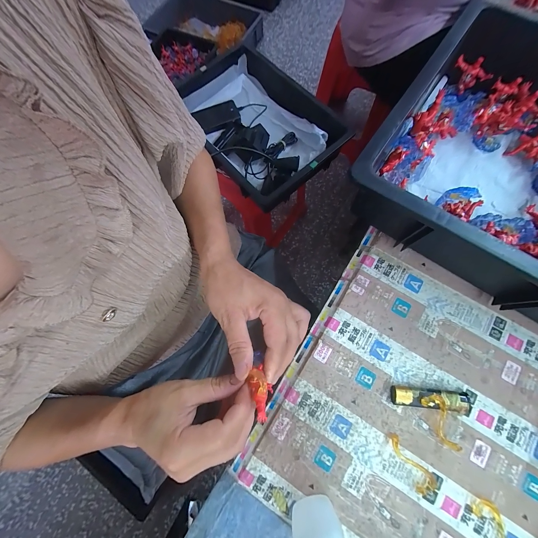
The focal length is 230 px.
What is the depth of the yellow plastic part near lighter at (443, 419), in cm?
25.0
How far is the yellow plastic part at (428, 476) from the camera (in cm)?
24.7
